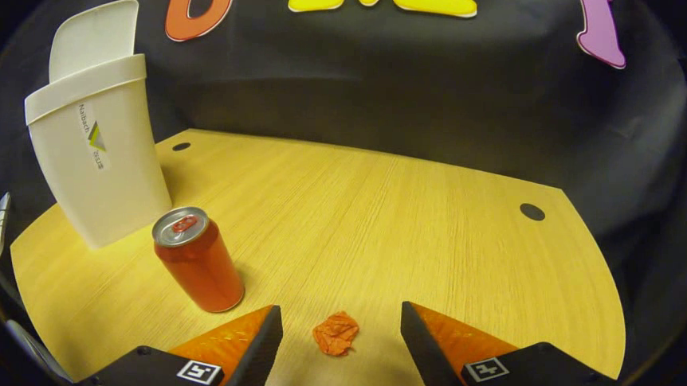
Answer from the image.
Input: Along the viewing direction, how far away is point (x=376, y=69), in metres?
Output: 0.411 m.
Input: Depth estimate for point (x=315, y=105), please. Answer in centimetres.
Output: 50.2 cm.
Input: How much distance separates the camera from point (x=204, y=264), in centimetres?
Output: 16.8 cm.
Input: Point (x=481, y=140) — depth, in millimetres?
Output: 449 mm.
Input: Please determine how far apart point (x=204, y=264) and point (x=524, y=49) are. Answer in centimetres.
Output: 55.7 cm.
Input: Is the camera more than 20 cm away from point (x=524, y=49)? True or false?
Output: True.
